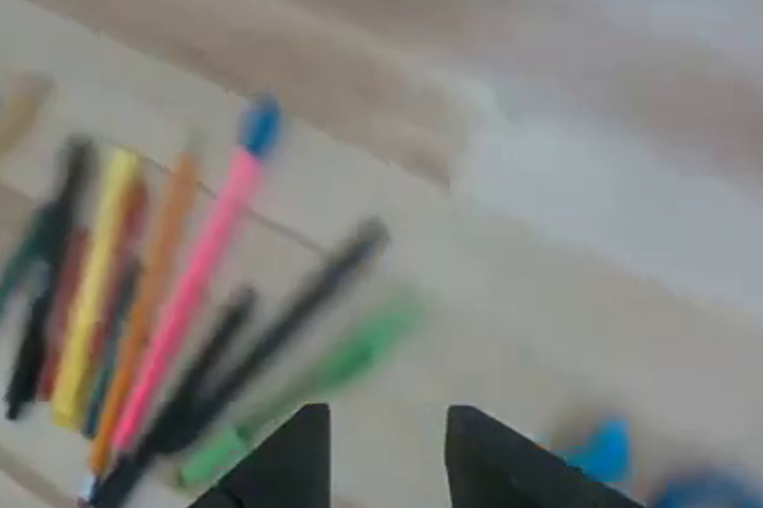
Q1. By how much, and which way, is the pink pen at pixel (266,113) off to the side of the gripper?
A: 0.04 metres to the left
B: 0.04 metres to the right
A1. A

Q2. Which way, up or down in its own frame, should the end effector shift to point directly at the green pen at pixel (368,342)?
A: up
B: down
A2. B

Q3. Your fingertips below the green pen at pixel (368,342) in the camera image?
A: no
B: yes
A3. B

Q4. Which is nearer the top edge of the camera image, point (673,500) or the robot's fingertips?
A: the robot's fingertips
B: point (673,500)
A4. A

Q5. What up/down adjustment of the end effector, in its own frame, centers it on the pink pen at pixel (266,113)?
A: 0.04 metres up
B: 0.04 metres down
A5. A

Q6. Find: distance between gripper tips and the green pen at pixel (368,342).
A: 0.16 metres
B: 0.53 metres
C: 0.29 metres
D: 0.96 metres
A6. A

